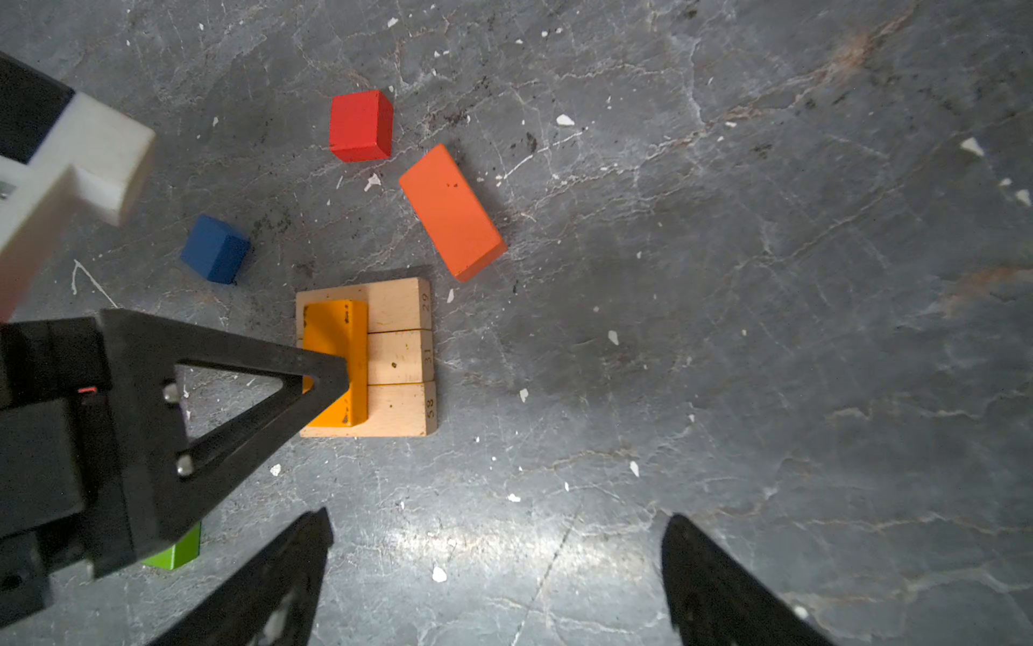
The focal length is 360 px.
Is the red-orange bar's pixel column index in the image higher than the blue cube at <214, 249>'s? yes
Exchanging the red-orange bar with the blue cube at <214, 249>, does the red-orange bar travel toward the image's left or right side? left
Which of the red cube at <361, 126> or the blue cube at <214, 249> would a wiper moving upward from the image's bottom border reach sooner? the blue cube
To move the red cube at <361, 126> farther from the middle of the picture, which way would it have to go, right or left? left
